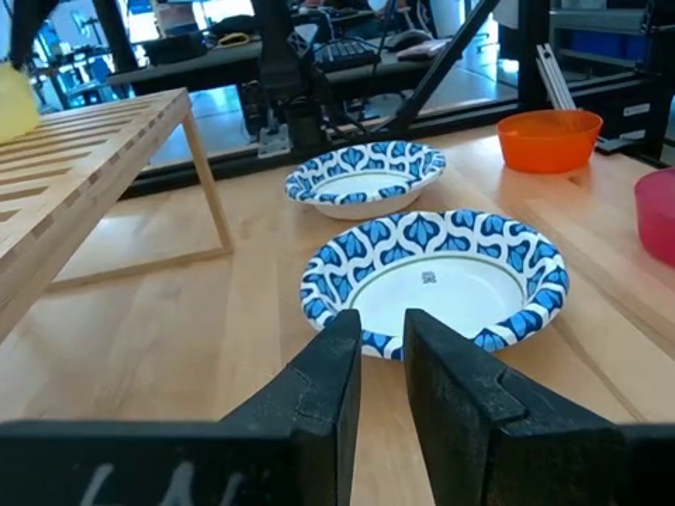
- estimated depth of the spot at pixel <68, 189>: 18.5 centimetres
- the blue-rimmed dish located at <432, 274> camera distance: 37.7 centimetres
- the spot at pixel <65, 359> depth from viewpoint: 37.9 centimetres
- the spot at pixel <270, 326> camera depth: 37.1 centimetres
- greater camera distance (the spot at pixel <241, 124>, the spot at pixel <422, 277>): the spot at pixel <241, 124>
- camera depth of the spot at pixel <370, 243>: 37.9 centimetres
- the spot at pixel <468, 281> distance from lens: 36.0 centimetres
